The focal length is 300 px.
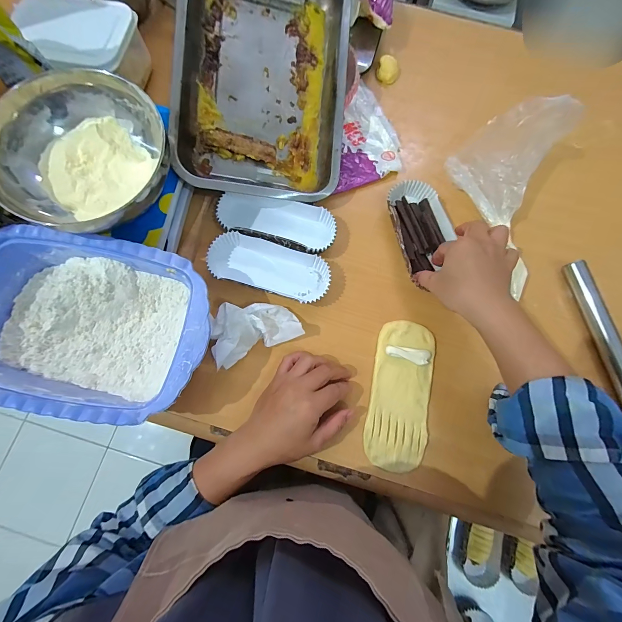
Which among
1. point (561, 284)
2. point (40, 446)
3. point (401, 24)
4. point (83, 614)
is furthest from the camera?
point (40, 446)

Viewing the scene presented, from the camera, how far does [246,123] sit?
1.296 ft

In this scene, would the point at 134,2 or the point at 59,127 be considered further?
the point at 134,2

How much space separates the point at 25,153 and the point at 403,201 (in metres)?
0.429

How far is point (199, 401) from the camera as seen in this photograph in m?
0.352

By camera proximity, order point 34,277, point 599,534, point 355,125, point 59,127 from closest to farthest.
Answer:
point 599,534 → point 59,127 → point 34,277 → point 355,125

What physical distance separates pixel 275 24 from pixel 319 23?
0.060m

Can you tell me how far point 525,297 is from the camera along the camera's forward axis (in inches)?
15.57

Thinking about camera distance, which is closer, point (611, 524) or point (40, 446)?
point (611, 524)

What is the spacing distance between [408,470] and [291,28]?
22.80 inches

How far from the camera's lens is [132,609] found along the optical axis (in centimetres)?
19.4

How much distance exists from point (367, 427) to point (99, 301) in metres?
0.332

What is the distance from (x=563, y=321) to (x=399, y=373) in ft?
0.725

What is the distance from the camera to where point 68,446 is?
4.650ft

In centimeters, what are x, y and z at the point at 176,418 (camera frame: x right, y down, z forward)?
(-15.2, 12.2, 34.3)

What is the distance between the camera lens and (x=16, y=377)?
1.050 feet

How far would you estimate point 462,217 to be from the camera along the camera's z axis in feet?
1.376

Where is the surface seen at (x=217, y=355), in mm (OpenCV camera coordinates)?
(-102, 48, 330)

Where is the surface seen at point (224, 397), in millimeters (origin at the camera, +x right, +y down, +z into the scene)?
(-101, 101, 353)

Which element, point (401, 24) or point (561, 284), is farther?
point (401, 24)

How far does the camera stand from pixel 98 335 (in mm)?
344

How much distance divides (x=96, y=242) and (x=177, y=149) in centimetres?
14.1

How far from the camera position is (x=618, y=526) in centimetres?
20.2
